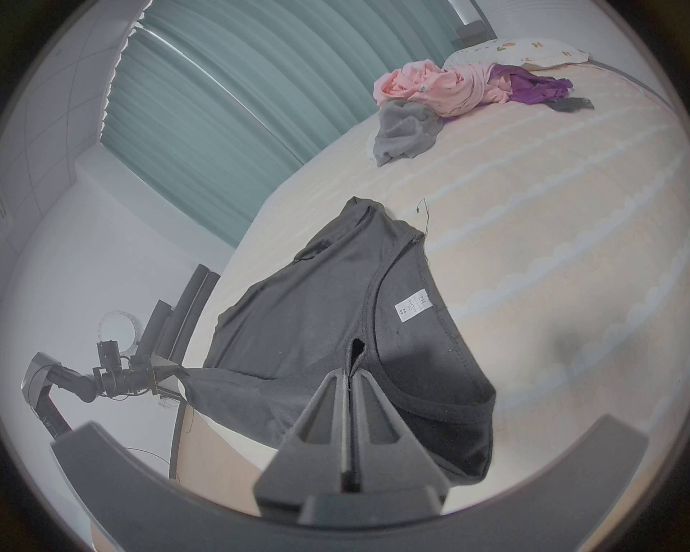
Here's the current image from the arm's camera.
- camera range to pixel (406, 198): 25.6 centimetres
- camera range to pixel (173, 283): 161.3 centimetres
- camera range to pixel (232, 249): 238.9 centimetres
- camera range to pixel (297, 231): 46.4 centimetres
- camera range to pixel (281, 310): 29.7 centimetres
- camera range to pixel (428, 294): 16.0 centimetres
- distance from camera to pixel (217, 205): 187.4 centimetres
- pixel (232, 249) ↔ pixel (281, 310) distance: 260.7 centimetres
